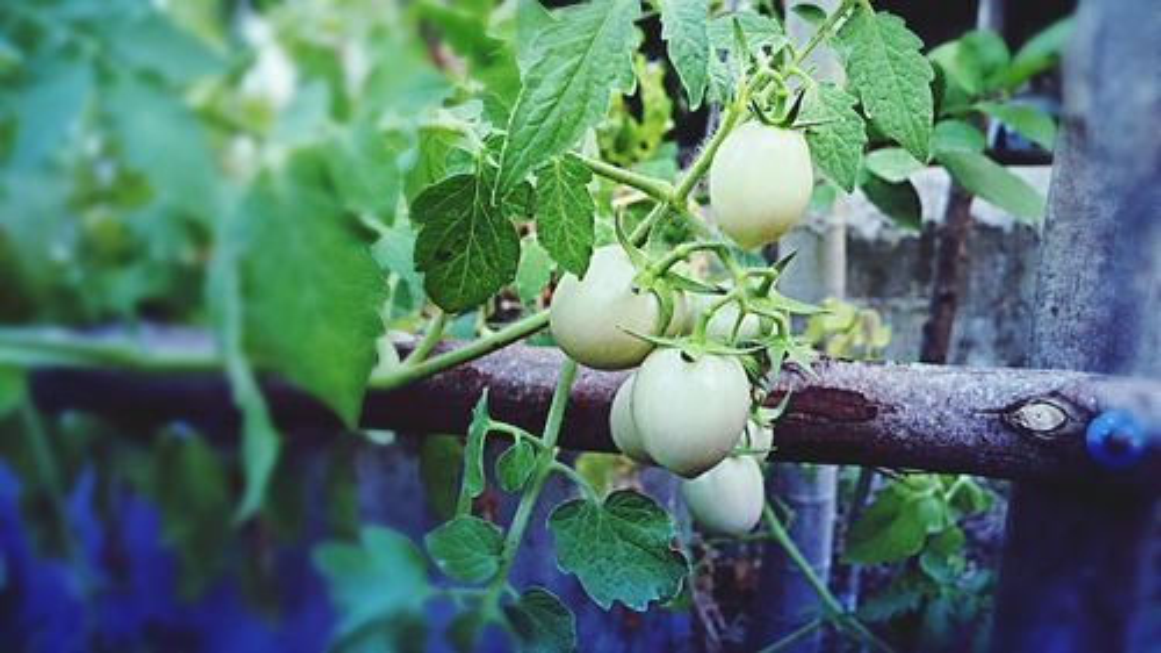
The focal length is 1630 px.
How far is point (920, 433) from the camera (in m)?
0.56
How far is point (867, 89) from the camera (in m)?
0.51
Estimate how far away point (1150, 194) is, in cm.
35.0
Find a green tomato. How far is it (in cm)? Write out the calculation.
Location: (607, 312)
Edge pixels: (549, 312), (683, 314)
Apparent span = √((683 − 549)² + (314 − 312)²) = 134 px
True span ≈ 4.3 cm
Distance from the camera = focal length × true span / apparent span = 1630 × 4.3 / 134 = 52.3 cm
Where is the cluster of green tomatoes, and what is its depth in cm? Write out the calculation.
Location: (695, 331)
Edge pixels: (690, 512), (741, 126)
Apparent span = √((741 − 690)² + (512 − 126)²) = 389 px
True span ≈ 12.2 cm
Distance from the camera = focal length × true span / apparent span = 1630 × 12.2 / 389 = 51.1 cm
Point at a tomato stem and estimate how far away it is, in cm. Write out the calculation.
Location: (537, 475)
Edge pixels: (495, 598), (574, 361)
Apparent span = √((574 − 495)² + (598 − 361)²) = 250 px
True span ≈ 8.5 cm
Distance from the camera = focal length × true span / apparent span = 1630 × 8.5 / 250 = 55.4 cm
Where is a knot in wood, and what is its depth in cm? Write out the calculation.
Location: (1041, 419)
Edge pixels: (999, 414), (1080, 421)
Apparent span = √((1080 − 999)² + (421 − 414)²) = 81 px
True span ≈ 2.7 cm
Distance from the camera = focal length × true span / apparent span = 1630 × 2.7 / 81 = 54.3 cm
